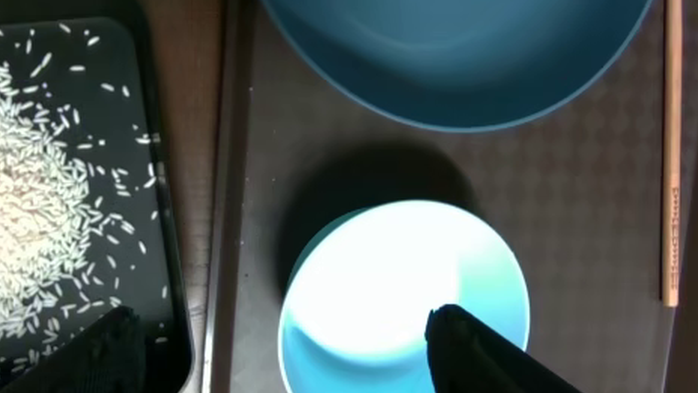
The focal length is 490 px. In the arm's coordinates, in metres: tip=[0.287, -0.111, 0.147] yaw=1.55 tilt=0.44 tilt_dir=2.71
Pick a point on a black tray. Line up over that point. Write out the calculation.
Black tray: pixel (35, 2)
Spot straight below the gripper: (222, 209)
Offset right in the picture ≈ -0.086 m
Offset up in the picture ≈ 0.096 m
Picture right, in the arm's axes = (cos(yaw), sin(yaw)) = (cos(1.55), sin(1.55)) = (0.021, 1.000)
Picture up, in the arm's axes = (-sin(yaw), cos(yaw)) = (-1.000, 0.021)
Move = offset right × picture right + offset up × picture up = -0.086 × (0.021, 1.000) + 0.096 × (-1.000, 0.021) = (-0.098, -0.084) m
Goal = tip + move = (0.287, -0.111) + (-0.098, -0.084) = (0.189, -0.195) m
Distance to move = √((-0.098)² + (-0.084)²) = 0.129 m
Lined up before moving (within 0.02 m)? 0.129 ≥ 0.02, so no
